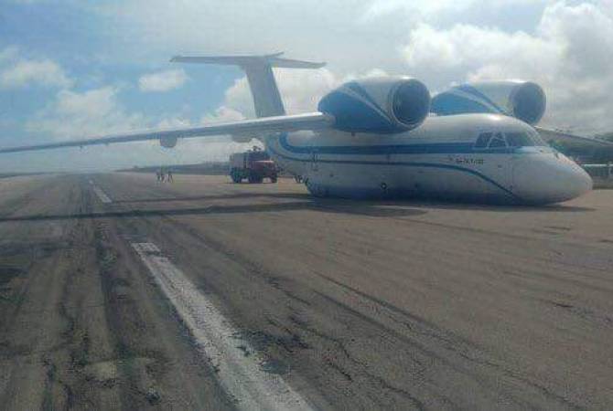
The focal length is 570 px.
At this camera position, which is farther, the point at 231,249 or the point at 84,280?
the point at 231,249

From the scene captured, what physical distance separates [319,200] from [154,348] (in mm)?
20427

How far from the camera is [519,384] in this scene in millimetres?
4102

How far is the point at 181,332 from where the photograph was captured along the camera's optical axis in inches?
214

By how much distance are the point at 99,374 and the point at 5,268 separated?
228 inches

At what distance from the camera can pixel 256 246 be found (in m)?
11.1

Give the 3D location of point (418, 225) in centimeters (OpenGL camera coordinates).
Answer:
(281, -49, -1430)

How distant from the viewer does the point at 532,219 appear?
1511 cm

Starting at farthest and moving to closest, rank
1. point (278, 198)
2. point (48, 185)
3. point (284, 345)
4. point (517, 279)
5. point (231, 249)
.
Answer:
point (48, 185)
point (278, 198)
point (231, 249)
point (517, 279)
point (284, 345)

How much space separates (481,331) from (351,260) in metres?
4.06

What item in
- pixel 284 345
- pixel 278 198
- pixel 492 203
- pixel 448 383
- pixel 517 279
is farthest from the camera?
pixel 278 198

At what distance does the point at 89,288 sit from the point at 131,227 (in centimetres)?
756

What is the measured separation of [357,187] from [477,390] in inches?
820

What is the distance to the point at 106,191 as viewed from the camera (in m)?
39.1

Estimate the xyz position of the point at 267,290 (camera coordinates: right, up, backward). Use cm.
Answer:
(-49, -107, -715)

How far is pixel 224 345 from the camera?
505 cm

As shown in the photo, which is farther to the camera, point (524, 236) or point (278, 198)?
point (278, 198)

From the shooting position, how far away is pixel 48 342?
5277 millimetres

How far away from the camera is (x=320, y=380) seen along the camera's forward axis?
4.26 meters

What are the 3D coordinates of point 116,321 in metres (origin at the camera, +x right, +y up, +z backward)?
(-1.97, -1.20, -5.91)

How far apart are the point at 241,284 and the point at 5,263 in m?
4.81

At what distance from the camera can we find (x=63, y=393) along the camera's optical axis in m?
4.14

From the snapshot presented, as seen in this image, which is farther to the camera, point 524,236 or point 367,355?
point 524,236
